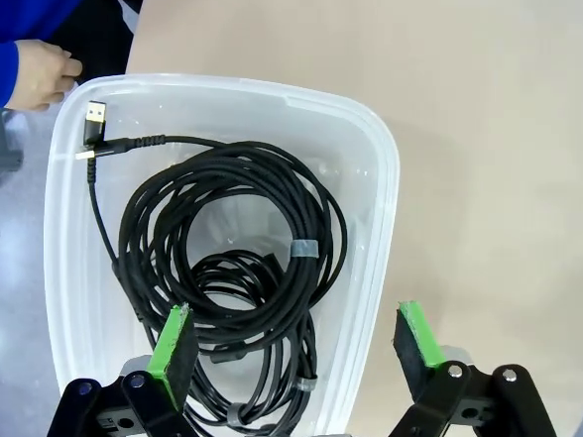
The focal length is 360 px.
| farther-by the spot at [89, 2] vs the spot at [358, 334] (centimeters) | 19.9 |
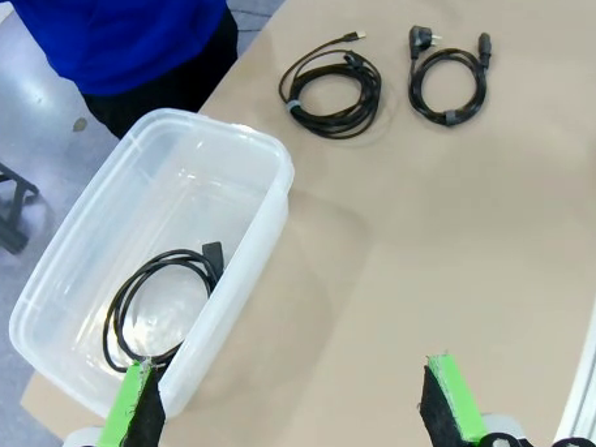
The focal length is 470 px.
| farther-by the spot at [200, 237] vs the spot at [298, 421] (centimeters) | 11.3 |
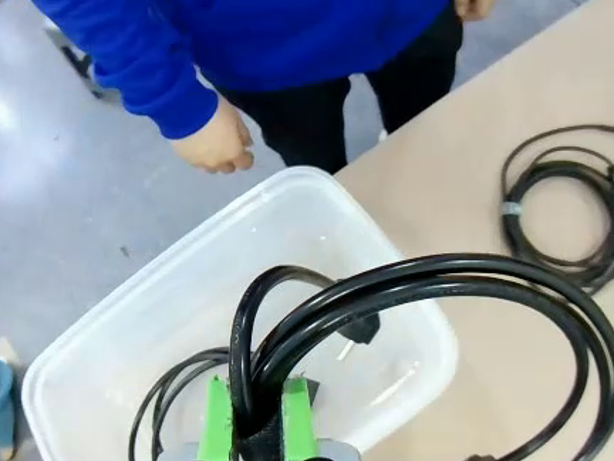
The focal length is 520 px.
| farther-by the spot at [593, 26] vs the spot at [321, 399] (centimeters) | 8.1 |
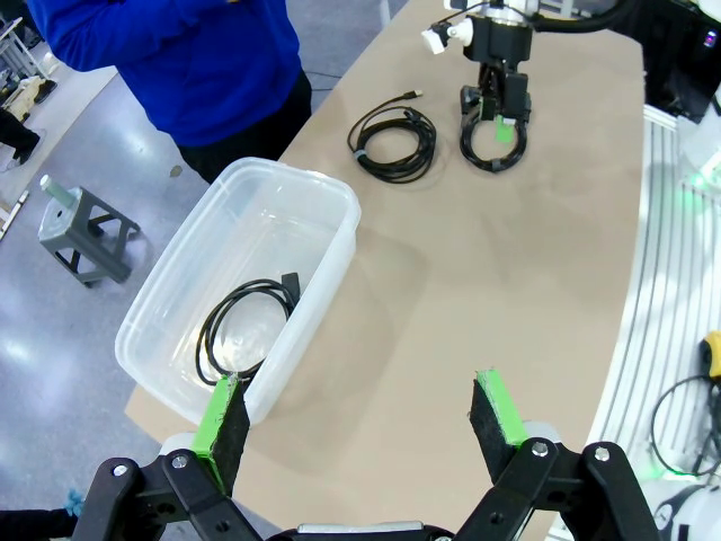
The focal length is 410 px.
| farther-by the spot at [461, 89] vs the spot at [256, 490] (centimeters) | 20.0 |
